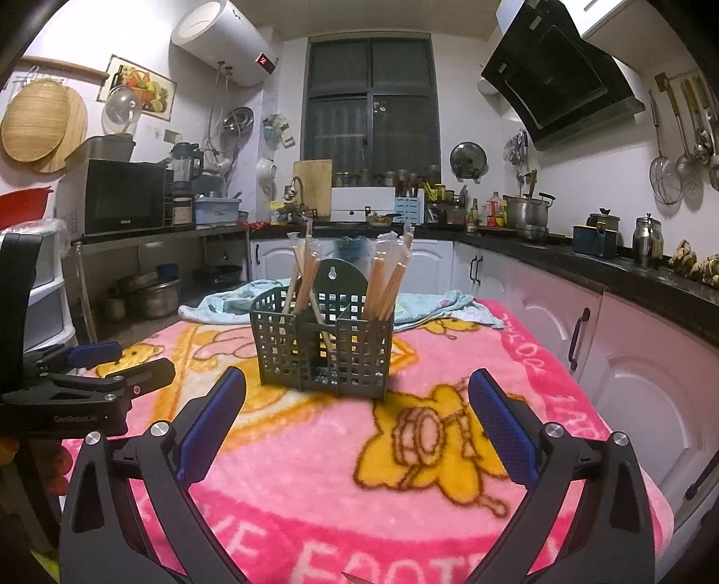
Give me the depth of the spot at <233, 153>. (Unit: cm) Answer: 169.4cm
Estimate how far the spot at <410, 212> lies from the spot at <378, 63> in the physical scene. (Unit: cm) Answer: 150.0cm
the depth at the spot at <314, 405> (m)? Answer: 0.312m
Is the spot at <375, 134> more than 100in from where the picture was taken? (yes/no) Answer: No
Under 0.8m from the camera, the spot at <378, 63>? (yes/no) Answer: No
